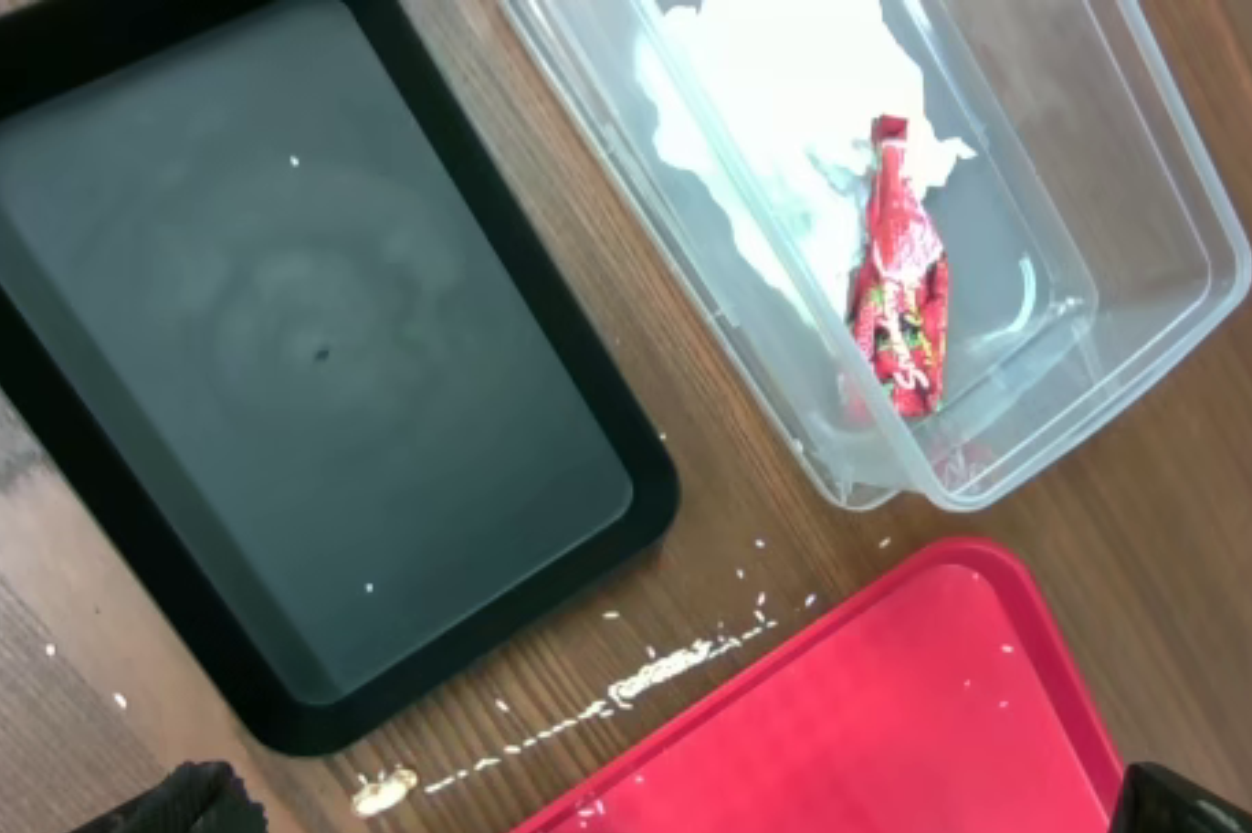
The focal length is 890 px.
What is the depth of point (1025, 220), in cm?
45.1
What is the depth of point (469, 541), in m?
0.376
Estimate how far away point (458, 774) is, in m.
0.377
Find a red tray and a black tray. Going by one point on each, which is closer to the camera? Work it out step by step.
Red tray: pixel (899, 749), depth ≈ 43.6 cm
Black tray: pixel (250, 289), depth ≈ 35.0 cm
Compare the depths: 35.0 < 43.6
Closer to the camera: black tray
